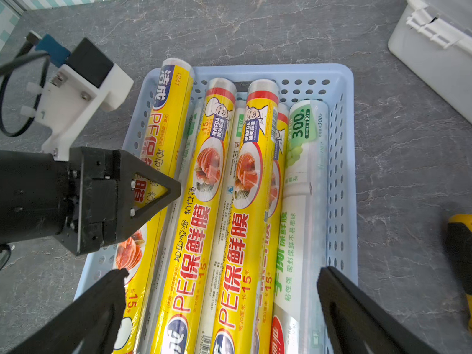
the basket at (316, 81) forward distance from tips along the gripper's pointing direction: 19 cm.
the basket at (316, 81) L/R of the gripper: Right.
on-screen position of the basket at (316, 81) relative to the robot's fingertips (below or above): Above.
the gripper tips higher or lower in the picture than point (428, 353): Higher.
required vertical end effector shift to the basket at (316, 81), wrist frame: 7 cm up.
